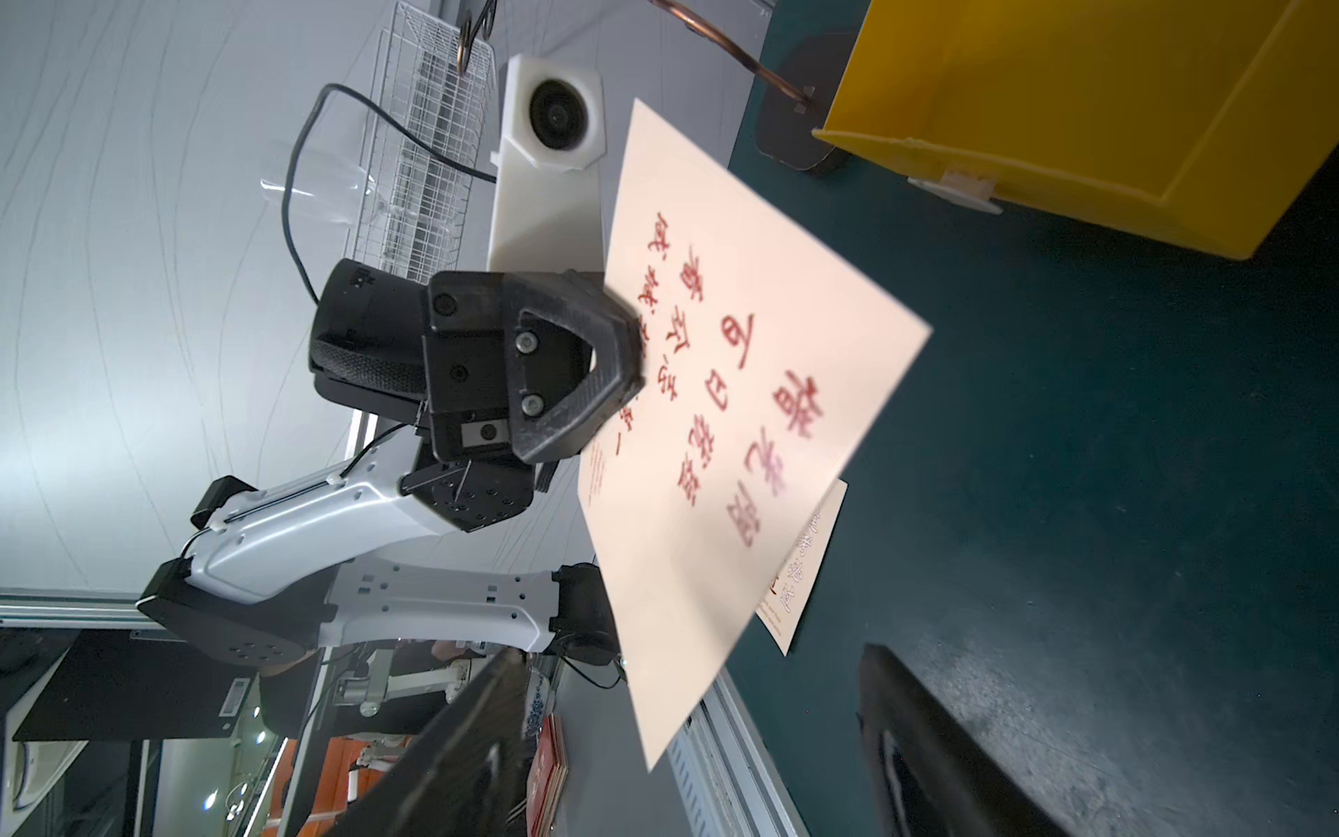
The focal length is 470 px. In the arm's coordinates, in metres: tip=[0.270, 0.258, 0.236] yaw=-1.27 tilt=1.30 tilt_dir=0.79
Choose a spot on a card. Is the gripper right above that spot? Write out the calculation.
Card: at (754, 434)
Spot straight below the gripper: (1164, 707)
Error right in the picture ≈ 0.033 m (measured in the arm's xy plane; from this camera angle, the point appears left of the landing spot)
Error up in the picture ≈ 0.037 m
Picture right, in the arm's axes = (cos(yaw), sin(yaw)) = (cos(-1.27), sin(-1.27)) = (0.296, -0.955)
Picture up, in the arm's axes = (-sin(yaw), cos(yaw)) = (0.955, 0.296)
Move = error right · picture right + error up · picture up = 0.033 · (0.296, -0.955) + 0.037 · (0.955, 0.296) = (0.045, -0.021) m
Target = tip + move = (0.270, 0.258) + (0.045, -0.021) = (0.315, 0.237) m
Distance to move = √(0.045² + (-0.021)²) = 0.050 m
Lined up (within 0.02 m)? 0.050 ≥ 0.02, so no
